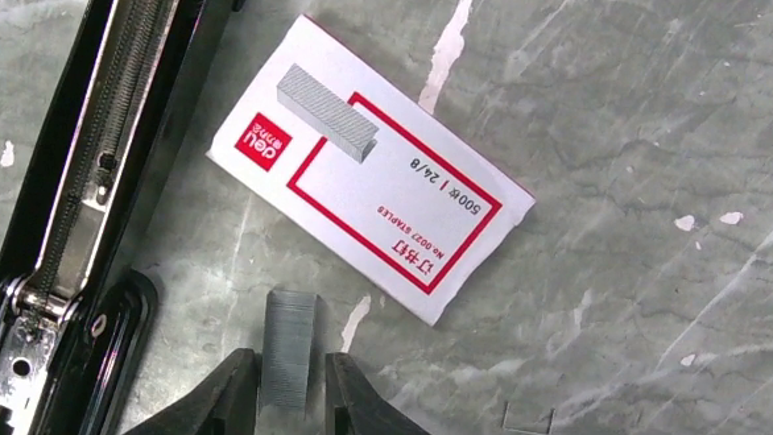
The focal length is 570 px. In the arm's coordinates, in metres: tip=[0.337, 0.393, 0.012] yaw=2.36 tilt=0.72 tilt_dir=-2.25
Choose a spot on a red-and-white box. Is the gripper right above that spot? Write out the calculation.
Red-and-white box: at (327, 143)
Where the gripper would land: (292, 363)
Offset right in the image ~ 0.009 m
Offset up in the image ~ 0.056 m
Image right, in the arm's axes = (cos(yaw), sin(yaw)) = (cos(2.36), sin(2.36)) = (-0.710, 0.704)
Image up, in the arm's axes = (-sin(yaw), cos(yaw)) = (-0.704, -0.710)
Move = offset right * image right + offset up * image up = 0.009 * (-0.710, 0.704) + 0.056 * (-0.704, -0.710) = (-0.046, -0.033) m
Goal = tip + move = (0.337, 0.393) + (-0.046, -0.033) = (0.291, 0.360) m
Length of the move = sqrt((-0.046)**2 + (-0.033)**2) = 0.057 m
Lined up (within 0.02 m)? 0.057 >= 0.02, so no
